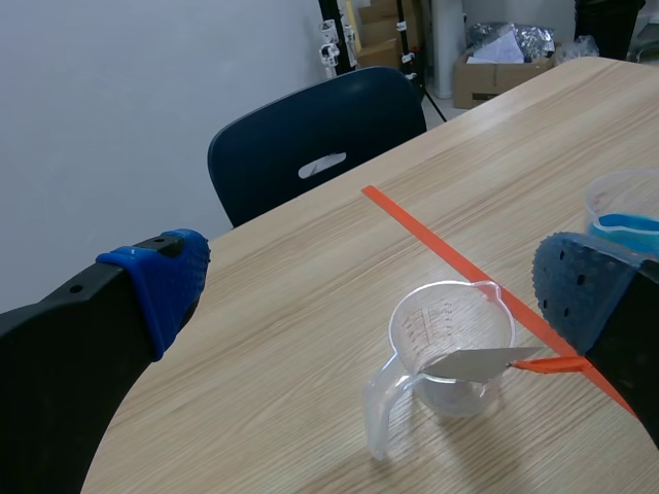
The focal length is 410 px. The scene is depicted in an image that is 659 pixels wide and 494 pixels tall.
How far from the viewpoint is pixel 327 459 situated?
1.131ft

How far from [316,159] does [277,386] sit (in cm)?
53.0

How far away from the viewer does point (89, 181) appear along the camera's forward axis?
38.18 inches

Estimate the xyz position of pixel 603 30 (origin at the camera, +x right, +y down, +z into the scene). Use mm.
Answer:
(1452, -1205, 2150)

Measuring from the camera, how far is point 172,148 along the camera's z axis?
3.929 ft

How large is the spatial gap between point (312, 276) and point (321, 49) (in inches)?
65.29

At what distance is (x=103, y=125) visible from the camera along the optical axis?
39.54 inches

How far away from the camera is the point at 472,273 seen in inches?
17.95

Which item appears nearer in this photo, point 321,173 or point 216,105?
point 321,173

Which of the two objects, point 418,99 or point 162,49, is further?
point 162,49

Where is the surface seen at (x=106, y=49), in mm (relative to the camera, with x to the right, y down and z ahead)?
(-573, -519, 1014)

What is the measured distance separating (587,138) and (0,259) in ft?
3.59

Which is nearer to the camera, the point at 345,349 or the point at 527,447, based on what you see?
the point at 527,447

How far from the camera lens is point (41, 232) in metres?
0.88

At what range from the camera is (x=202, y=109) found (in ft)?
4.24

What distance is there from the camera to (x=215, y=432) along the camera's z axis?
38.8 cm

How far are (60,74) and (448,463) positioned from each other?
1.10m

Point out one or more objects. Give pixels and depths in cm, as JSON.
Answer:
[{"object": "spoon cup", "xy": [453, 341], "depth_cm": 37.4}]
